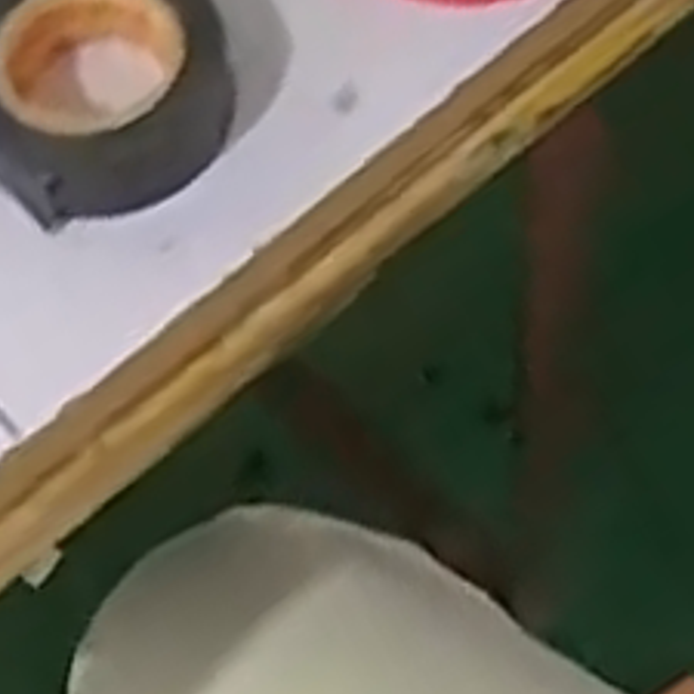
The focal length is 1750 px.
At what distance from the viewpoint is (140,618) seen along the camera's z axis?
55.9cm

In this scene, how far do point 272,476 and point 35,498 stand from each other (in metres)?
0.84

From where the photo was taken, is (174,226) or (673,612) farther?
(673,612)

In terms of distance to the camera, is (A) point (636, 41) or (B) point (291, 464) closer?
(A) point (636, 41)

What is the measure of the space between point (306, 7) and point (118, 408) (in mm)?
92

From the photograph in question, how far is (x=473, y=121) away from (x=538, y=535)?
2.839 ft

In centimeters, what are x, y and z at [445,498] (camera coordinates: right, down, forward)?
(6.7, 10.2, 120.4)

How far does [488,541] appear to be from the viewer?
3.941 feet

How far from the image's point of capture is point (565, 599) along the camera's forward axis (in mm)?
1198

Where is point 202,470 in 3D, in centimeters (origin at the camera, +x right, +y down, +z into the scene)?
(-9.4, 8.0, 114.9)

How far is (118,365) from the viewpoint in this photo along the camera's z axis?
0.32 metres

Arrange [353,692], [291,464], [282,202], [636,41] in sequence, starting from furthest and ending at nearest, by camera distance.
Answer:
[291,464] > [353,692] > [636,41] > [282,202]

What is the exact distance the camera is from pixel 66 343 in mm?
325

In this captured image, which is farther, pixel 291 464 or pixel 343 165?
pixel 291 464

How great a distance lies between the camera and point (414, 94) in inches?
13.41

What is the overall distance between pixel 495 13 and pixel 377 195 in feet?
0.15

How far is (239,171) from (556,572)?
2.915 feet

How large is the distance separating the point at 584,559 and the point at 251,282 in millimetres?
886

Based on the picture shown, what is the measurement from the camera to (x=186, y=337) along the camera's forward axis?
0.33 metres

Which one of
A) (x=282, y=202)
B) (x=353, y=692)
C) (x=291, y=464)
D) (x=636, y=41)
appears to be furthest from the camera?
(x=291, y=464)

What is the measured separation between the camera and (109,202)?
1.085 feet

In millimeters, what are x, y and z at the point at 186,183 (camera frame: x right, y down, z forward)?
(-31, -32, 339)

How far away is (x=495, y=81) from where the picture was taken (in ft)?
1.15
